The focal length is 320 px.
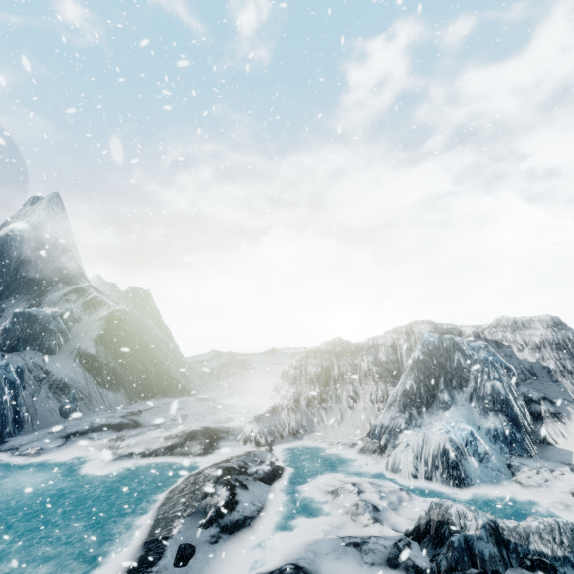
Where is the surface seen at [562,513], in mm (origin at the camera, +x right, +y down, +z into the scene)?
(7852, 6507, 9214)

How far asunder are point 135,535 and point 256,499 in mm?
3749

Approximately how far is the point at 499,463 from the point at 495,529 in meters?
6.09

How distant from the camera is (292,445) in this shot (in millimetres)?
16598

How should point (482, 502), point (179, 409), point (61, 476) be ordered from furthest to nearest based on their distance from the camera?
point (179, 409) → point (61, 476) → point (482, 502)

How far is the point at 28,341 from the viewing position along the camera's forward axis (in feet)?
98.3

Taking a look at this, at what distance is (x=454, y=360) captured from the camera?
1796cm

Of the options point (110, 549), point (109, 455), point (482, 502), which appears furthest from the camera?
point (109, 455)

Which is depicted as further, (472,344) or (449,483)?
(472,344)

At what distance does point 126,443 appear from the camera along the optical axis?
1780cm

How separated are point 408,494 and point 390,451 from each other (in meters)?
3.79

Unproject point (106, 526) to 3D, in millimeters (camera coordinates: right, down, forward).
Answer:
(-5970, 7973, 10263)

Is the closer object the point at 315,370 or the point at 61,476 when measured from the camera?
the point at 61,476

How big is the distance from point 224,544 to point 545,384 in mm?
16847

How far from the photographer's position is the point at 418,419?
15.4m

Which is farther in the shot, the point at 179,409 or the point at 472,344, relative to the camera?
the point at 179,409

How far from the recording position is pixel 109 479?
45.5ft

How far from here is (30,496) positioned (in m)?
12.9

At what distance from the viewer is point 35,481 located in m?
14.5

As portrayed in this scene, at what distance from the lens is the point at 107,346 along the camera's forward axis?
3354cm

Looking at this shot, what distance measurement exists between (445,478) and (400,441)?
3.38 metres

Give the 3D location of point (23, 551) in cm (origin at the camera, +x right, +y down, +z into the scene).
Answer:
(-791, 796, 921)

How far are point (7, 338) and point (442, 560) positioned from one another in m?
36.7
